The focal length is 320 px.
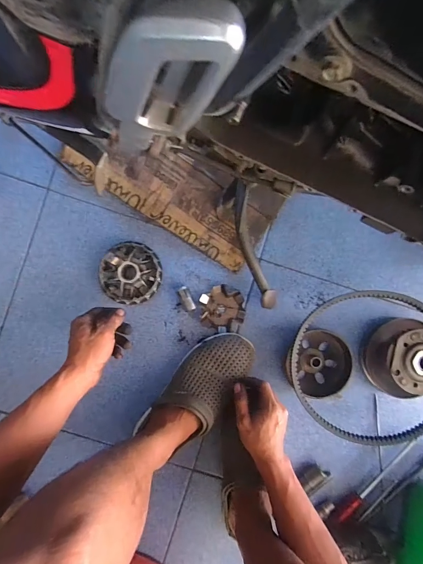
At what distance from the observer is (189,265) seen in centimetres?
57.9

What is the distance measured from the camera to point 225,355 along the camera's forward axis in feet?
1.721

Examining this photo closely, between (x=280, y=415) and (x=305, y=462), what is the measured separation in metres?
0.172

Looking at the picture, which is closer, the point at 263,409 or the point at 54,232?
the point at 263,409

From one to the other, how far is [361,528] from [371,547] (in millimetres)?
28

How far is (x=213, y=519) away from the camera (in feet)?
1.762

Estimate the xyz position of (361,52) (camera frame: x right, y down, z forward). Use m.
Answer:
(0.085, -0.128, 0.187)

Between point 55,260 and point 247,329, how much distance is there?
1.203 feet

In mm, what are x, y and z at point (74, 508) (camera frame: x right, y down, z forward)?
(-89, 147, 196)

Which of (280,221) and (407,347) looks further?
(280,221)

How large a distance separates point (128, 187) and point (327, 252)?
376 mm

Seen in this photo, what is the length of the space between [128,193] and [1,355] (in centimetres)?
36.8

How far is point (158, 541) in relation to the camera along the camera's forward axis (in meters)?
0.545

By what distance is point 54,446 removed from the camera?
0.535 metres

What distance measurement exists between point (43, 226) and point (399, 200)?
571 mm

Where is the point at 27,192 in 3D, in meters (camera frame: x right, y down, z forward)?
(-0.327, -0.156, 0.592)

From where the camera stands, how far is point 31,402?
1.232 ft

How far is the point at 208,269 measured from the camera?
1.894 feet

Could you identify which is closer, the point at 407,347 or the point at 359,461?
the point at 407,347

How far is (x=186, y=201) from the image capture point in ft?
1.893

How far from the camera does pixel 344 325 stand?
56.6cm
